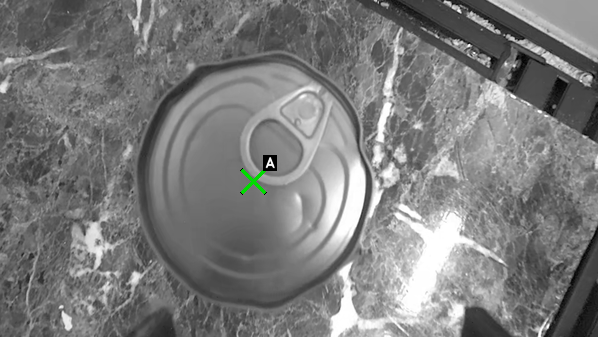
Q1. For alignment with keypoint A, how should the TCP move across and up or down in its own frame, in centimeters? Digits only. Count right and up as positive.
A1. [-1.8, 2.9]

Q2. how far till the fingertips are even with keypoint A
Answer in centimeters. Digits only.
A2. 2.4

